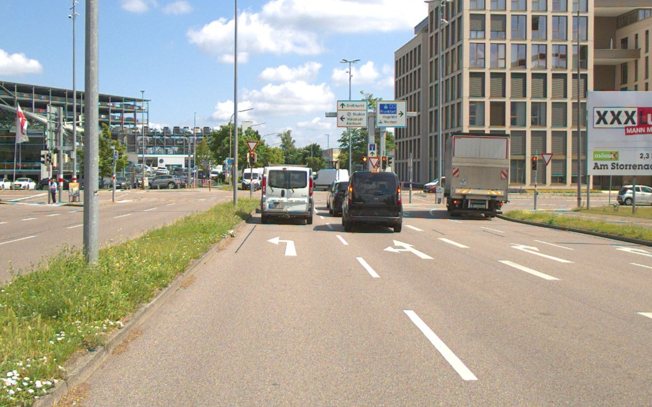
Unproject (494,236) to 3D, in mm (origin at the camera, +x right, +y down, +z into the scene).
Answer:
(5124, 962, 22018)

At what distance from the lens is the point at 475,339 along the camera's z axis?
708 cm

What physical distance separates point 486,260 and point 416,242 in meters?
4.47

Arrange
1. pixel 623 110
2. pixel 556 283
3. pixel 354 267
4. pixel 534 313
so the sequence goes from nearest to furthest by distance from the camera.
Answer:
pixel 534 313 < pixel 556 283 < pixel 354 267 < pixel 623 110

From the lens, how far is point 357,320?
7.93 m

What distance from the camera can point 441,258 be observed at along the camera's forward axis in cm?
1495

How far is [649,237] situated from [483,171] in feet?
40.9

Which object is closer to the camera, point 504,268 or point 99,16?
point 99,16

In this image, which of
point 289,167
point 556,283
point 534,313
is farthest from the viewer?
point 289,167

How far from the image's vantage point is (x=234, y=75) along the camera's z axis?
32718mm

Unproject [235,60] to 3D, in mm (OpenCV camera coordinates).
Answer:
(-4183, -6278, 32735)

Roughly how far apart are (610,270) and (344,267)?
4.94m

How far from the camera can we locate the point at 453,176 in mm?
32823

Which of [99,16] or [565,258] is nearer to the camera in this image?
[99,16]

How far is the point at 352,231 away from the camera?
22504mm

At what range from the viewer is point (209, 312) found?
8238mm

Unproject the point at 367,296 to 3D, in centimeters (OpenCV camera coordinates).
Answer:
(55, 118, 961)

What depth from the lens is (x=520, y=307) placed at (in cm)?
896

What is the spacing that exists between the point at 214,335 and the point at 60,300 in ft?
5.06

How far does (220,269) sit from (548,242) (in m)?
11.4

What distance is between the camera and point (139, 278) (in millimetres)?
8051

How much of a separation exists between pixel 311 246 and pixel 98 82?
863 centimetres

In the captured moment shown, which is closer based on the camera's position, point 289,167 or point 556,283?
point 556,283
